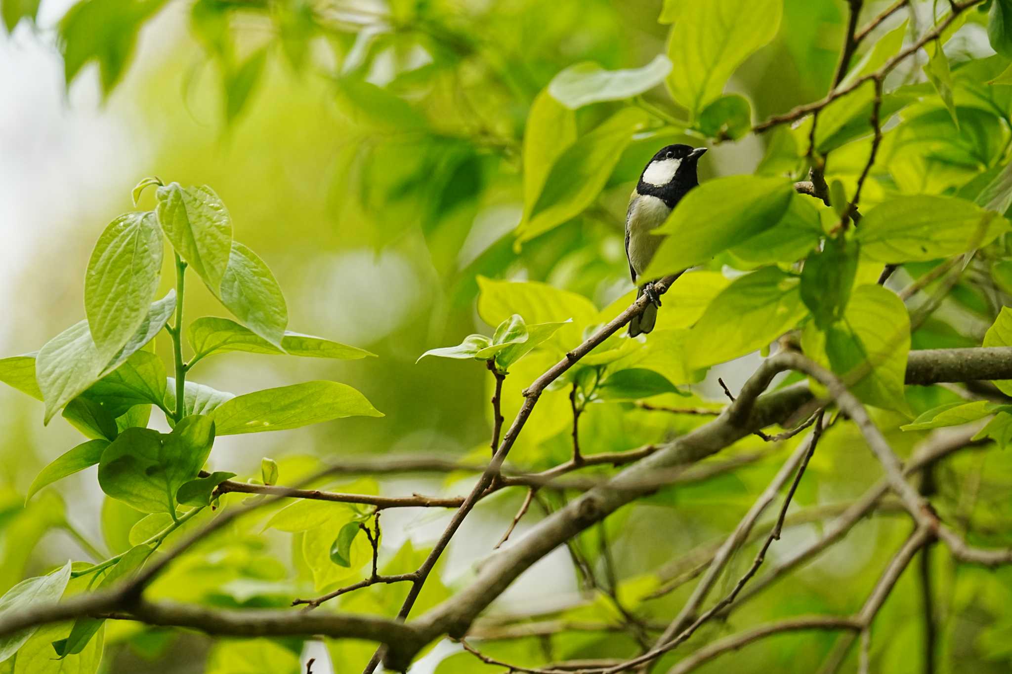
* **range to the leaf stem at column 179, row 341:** 57.4 cm
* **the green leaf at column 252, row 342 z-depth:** 57.1 cm
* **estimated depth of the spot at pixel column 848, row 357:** 55.3 cm
